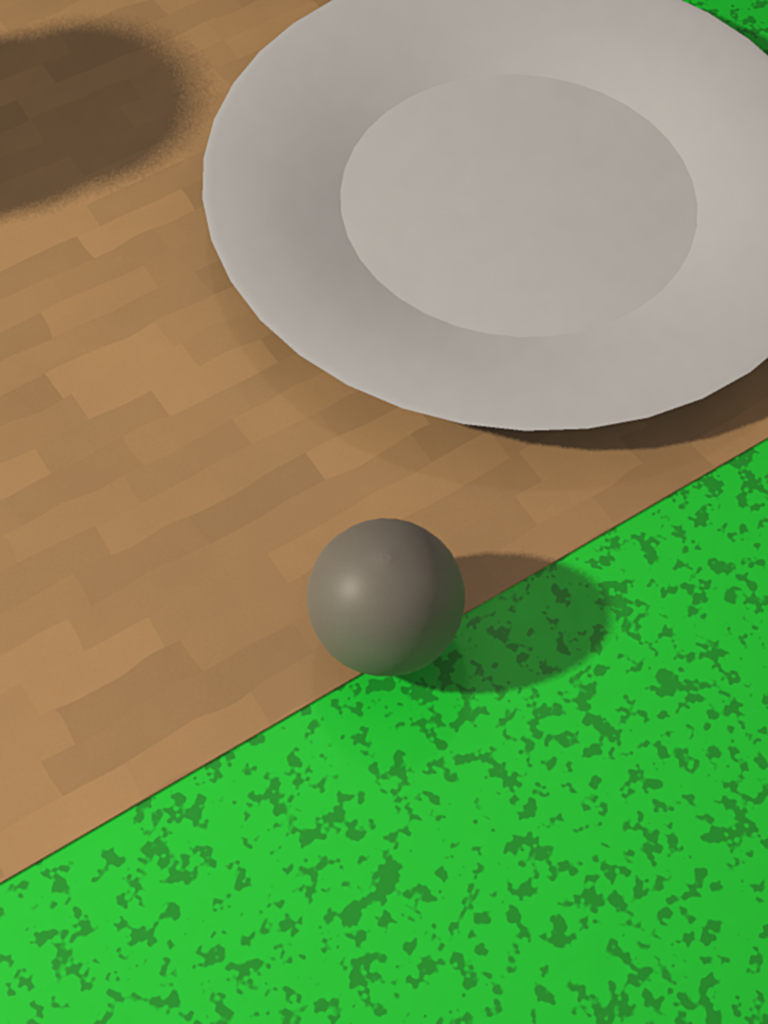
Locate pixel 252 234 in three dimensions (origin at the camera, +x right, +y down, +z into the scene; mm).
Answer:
(-43, -90, 470)

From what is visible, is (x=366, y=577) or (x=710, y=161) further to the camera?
(x=710, y=161)

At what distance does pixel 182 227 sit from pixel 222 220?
0.03m

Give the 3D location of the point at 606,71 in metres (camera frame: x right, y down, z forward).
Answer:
(0.080, -0.159, 0.523)

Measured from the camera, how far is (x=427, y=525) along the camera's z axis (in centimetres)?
42.9

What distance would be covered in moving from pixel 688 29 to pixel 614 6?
0.03m

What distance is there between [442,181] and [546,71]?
0.07 metres

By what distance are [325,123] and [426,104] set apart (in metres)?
0.04

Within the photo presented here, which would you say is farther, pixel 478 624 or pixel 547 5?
pixel 547 5

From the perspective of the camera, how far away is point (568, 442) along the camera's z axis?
445 millimetres

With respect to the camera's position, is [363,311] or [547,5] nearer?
[363,311]

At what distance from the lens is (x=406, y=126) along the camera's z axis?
0.51 m

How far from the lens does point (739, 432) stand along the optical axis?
44.8 cm

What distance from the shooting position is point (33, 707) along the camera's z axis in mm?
397

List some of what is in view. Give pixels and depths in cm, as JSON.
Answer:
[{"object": "ball", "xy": [385, 597], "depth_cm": 37.0}]

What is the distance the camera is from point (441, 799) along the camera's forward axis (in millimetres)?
385

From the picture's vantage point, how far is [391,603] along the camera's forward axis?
370 mm

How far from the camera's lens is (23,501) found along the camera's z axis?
0.43m
